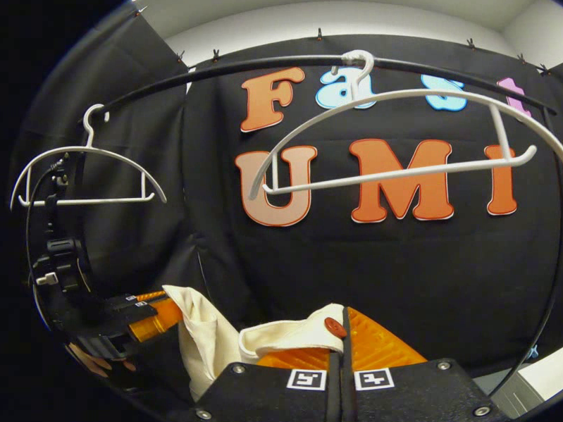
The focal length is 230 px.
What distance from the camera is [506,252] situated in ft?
1.763

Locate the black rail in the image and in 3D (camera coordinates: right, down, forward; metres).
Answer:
(279, 64), at (-0.018, -0.231, 0.257)

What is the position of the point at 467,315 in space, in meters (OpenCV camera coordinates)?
(0.721, 0.514, 0.594)

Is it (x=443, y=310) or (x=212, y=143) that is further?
(x=212, y=143)

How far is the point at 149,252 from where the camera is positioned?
82.1cm

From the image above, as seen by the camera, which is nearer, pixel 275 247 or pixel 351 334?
pixel 351 334

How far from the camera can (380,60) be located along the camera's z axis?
0.228 meters

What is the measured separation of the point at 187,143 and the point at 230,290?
75.3 centimetres

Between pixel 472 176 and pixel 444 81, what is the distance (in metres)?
0.519

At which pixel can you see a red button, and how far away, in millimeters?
[333,326], 106 millimeters

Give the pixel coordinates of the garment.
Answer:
[286, 335]

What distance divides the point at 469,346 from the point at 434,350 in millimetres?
199

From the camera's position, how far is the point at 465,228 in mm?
606

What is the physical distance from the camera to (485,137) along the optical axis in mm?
582

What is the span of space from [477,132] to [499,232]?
471mm

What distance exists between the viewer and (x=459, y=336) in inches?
23.69

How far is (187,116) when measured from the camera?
0.920 meters

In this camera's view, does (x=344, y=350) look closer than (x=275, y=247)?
Yes

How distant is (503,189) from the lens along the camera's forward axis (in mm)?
545

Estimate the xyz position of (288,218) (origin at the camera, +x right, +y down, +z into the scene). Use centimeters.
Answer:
(2.6, 3.3, 84.3)
